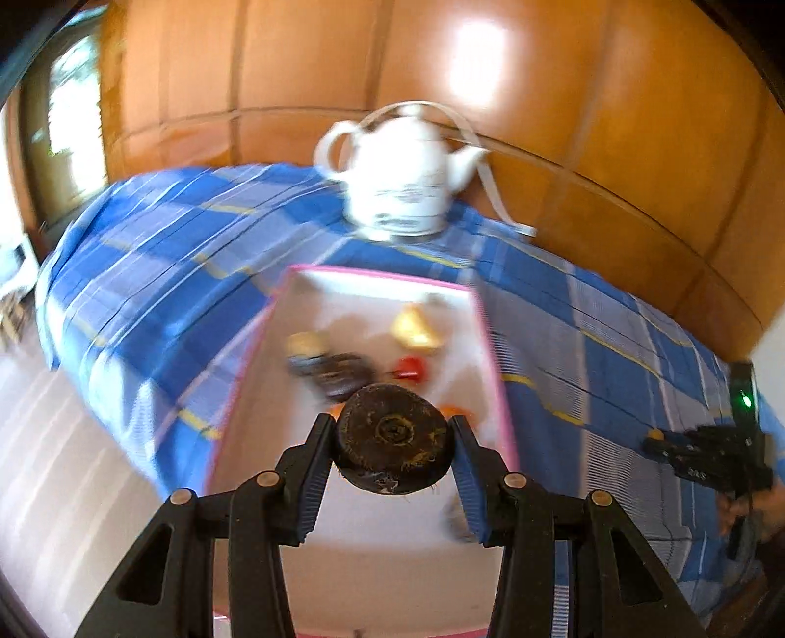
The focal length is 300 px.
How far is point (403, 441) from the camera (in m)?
0.10
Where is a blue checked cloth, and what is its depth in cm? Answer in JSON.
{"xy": [153, 291], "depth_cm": 26.0}
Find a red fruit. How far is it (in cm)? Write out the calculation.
Pixel: (410, 368)
Opposite edges: (396, 365), (426, 372)
Size in pixels = √((426 - 396)² + (372 - 365)²) = 31 px
Physical size ≈ 2.4 cm
Distance from the camera = focal length · physical size / size in pixels = 300 · 2.4 / 31 = 23.2 cm
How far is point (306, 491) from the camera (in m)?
0.07
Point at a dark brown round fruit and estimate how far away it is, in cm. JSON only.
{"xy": [393, 441], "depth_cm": 10.1}
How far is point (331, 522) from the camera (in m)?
0.16
